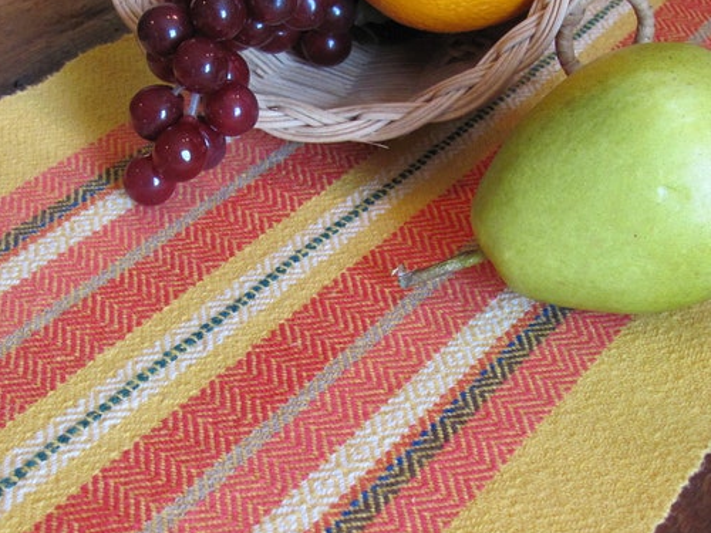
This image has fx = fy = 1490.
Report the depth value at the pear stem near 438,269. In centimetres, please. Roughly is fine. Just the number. 43
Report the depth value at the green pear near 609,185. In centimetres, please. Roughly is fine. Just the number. 39
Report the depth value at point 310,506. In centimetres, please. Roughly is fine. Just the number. 38
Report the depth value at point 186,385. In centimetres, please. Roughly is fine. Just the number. 41
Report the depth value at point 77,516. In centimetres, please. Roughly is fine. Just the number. 38
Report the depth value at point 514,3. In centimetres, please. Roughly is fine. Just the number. 44
